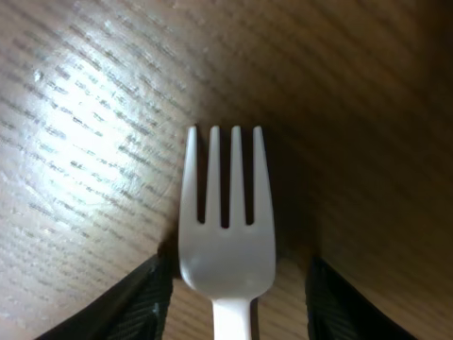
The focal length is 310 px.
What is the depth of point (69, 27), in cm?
6.6
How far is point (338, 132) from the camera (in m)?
0.075
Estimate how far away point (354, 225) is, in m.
0.088
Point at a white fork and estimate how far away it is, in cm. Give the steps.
Pixel: (227, 255)
Edge pixels: (178, 233), (274, 233)
Span in the image = 274 - 178 = 96 px
Real span ≈ 2.5 cm
Depth = focal length · real span / span in the image = 310 · 2.5 / 96 = 8.1 cm
